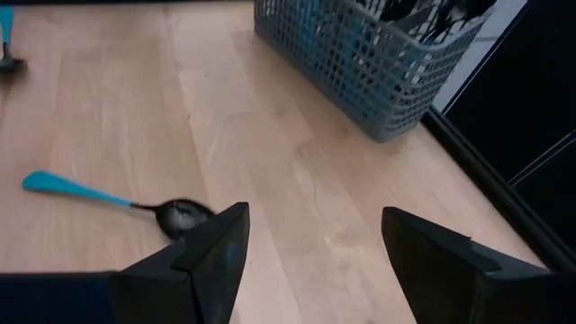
Prompt: Which side edge of the image is the spoon at x=181, y=212 not nearer to than the light-blue handle at x=42, y=181, left or right?
Response: Left

Prompt: Is the strip of image to the left of the light-blue handle at x=42, y=181 wider than the strip to its right?
Response: No

Prompt: If the spoon at x=181, y=212 slid sideways at a constant speed, which way, right or left, would get it out of the photo later?
Response: Right

